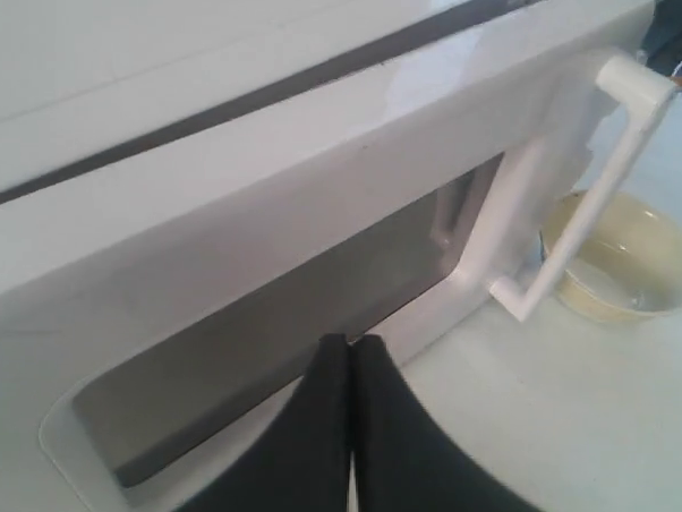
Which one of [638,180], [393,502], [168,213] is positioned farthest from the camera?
[638,180]

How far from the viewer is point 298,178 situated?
0.17 metres

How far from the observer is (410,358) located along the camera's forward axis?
1.378ft

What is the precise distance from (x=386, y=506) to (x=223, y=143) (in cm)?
12.6

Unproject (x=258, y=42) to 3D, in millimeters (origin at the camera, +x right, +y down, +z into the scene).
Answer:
(-31, -82, 210)

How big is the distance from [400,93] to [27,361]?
0.445ft

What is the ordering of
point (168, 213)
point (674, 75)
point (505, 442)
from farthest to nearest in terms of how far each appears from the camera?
point (674, 75)
point (505, 442)
point (168, 213)

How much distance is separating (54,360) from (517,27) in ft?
0.66

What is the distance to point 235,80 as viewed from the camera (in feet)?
0.63

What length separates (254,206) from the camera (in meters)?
0.16

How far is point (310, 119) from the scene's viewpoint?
0.575ft

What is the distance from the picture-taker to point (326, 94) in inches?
7.25

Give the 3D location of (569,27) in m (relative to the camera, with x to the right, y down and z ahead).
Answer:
(0.093, -0.093, 0.223)

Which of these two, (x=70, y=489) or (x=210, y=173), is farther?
(x=70, y=489)

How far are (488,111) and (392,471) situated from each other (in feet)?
0.55

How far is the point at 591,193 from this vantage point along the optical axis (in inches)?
11.73

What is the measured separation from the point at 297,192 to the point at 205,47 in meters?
0.08

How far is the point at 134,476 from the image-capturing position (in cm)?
26.3

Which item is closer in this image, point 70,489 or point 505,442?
point 70,489

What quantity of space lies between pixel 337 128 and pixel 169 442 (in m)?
0.17

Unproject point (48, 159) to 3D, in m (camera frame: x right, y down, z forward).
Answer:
(-0.085, -0.028, 0.162)

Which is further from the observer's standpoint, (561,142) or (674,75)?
(674,75)

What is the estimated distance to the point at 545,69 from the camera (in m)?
0.22
